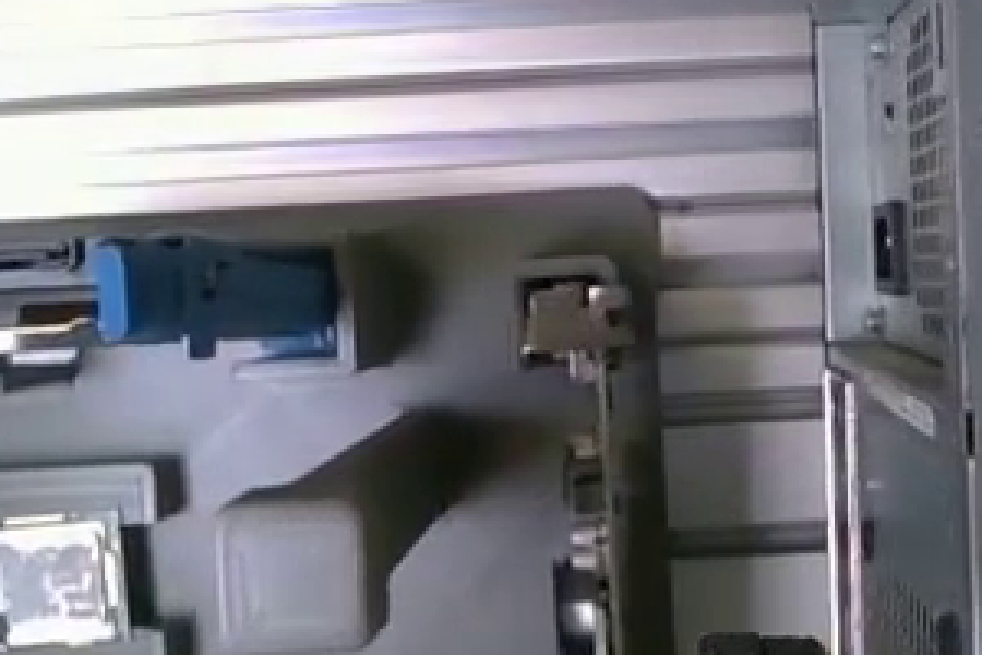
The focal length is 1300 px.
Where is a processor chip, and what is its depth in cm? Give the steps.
Pixel: (54, 561)
Opposite edges: (60, 519), (60, 646)
Apparent size = 646 - 519 = 127 px
Actual size ≈ 3.6 cm
Depth = focal length * actual size / apparent size = 1300 * 3.6 / 127 = 36.9 cm
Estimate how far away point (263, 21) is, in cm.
37.6
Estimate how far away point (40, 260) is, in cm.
22.5
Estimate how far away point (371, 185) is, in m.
0.38
